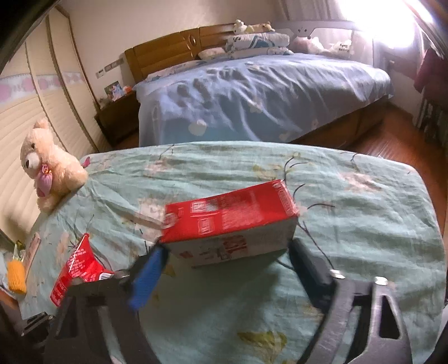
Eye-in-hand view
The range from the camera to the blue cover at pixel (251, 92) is 359 mm.
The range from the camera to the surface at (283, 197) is 103 mm.
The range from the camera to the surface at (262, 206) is 103 mm.
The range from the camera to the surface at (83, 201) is 235 mm.
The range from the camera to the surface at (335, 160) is 172 mm.
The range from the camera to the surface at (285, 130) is 437 mm.
